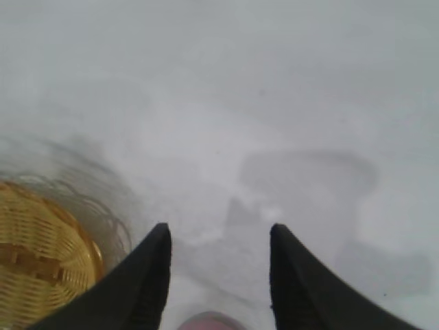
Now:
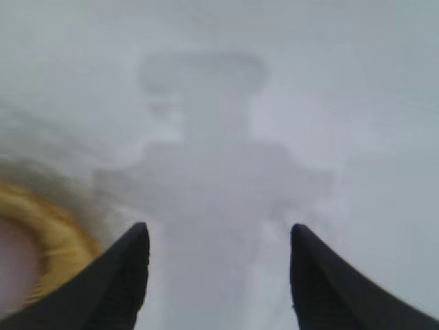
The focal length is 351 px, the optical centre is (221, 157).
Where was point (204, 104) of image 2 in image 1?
[201, 123]
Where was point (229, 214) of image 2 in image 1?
[228, 228]
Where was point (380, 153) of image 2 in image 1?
[388, 153]
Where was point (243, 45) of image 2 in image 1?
[233, 68]
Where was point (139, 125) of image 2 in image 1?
[146, 147]
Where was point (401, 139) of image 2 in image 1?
[411, 136]
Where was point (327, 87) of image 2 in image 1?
[318, 93]
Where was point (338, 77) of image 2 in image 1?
[328, 82]
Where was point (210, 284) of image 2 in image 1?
[213, 307]
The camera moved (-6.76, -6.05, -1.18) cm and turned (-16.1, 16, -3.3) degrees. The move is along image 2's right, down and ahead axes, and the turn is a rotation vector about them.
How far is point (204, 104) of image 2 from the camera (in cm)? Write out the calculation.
In image 1: (201, 123)
Lens distortion: small
Corrected for the turn = (201, 123) rotated by (16.1, -16, 3.3) degrees = (98, 7)
Shift in x = 98 − 204 = -106 px
Pixels from centre = 98 − 221 = -123 px
Depth = (focal length × move right − pixels from centre × move ahead) / shift = (351 × (-6.76) − (-123) × (-1.18)) / (-106) = (-2372.76 − 145.14) / (-106) = -2517.9 / (-106) = 23.8 cm
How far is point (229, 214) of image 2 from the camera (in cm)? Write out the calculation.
In image 1: (228, 228)
Lens distortion: small
Corrected for the turn = (228, 228) rotated by (16.1, -16, 3.3) degrees = (127, 126)
Shift in x = 127 − 229 = -102 px
Pixels from centre = 127 − 221 = -94 px
Depth = (focal length × move right − pixels from centre × move ahead) / shift = (351 × (-6.76) − (-94) × (-1.18)) / (-102) = (-2372.76 − 110.92) / (-102) = -2483.68 / (-102) = 24.3 cm
